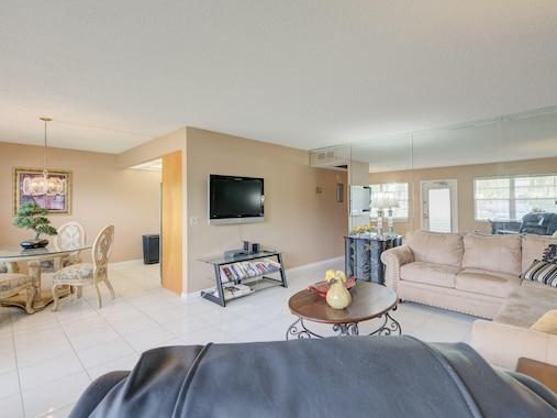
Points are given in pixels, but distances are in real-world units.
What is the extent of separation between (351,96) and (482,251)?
8.30 feet

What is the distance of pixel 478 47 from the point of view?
2.19 m

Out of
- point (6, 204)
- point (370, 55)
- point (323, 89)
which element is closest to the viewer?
point (370, 55)

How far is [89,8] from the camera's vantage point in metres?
1.61

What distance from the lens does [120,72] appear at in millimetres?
2358

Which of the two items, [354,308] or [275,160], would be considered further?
[275,160]

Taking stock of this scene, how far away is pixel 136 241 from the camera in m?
6.12

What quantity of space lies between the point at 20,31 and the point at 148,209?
486 centimetres

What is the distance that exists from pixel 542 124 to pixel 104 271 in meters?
5.98

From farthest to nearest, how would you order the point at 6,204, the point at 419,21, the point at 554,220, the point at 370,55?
the point at 6,204 > the point at 554,220 > the point at 370,55 > the point at 419,21

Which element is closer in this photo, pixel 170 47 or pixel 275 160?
pixel 170 47

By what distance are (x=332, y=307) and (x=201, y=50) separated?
2.23m

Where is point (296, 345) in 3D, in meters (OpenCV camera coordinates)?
(0.03, 0.22, 0.46)

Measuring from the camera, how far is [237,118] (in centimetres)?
369

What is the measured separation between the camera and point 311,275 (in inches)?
212

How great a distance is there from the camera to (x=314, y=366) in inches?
15.9

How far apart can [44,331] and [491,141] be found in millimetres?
5927

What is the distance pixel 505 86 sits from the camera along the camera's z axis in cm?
291

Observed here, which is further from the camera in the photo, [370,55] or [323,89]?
[323,89]

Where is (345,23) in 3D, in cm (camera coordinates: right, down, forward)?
(42, -118, 185)

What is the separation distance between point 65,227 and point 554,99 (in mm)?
6721

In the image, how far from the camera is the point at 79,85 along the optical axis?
2571mm

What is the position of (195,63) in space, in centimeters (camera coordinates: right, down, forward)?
(-68, -117, 227)
